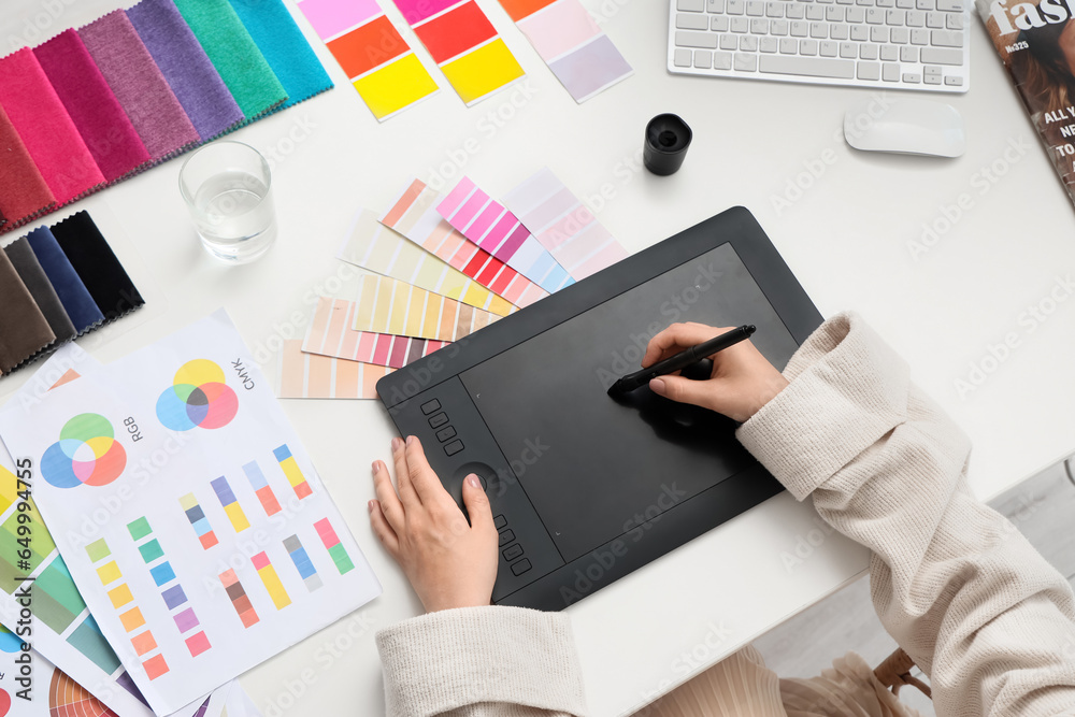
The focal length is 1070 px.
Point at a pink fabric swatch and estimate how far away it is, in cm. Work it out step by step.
Location: (91, 105)
Endpoints: (53, 38), (131, 172)
Span in the image = sqrt((131 - 53)^2 + (172 - 38)^2) = 155 px
Physical span ≈ 13.8 cm
Distance from the camera = focal length * physical span / span in the image = 1070 * 13.8 / 155 = 95.3 cm
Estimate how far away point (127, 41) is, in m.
0.971
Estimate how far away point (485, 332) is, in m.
0.931
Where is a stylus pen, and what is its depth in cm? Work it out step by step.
Location: (682, 359)
Endpoints: (608, 391), (755, 327)
Span in the image = sqrt((755 - 608)^2 + (391 - 327)^2) = 160 px
Physical span ≈ 13.2 cm
Distance from the camera = focal length * physical span / span in the image = 1070 * 13.2 / 160 = 88.3 cm
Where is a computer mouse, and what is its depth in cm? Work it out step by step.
Location: (905, 127)
Endpoints: (844, 123), (964, 132)
Span in the image = sqrt((964 - 844)^2 + (132 - 123)^2) = 120 px
Physical span ≈ 11.5 cm
Distance from the camera = focal length * physical span / span in the image = 1070 * 11.5 / 120 = 102.5 cm
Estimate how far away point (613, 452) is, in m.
0.904
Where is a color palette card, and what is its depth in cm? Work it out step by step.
Location: (412, 264)
Endpoints: (347, 232), (511, 312)
Span in the image = sqrt((511 - 347)^2 + (312 - 232)^2) = 182 px
Physical span ≈ 16.2 cm
Distance from the camera = focal length * physical span / span in the image = 1070 * 16.2 / 182 = 95.2 cm
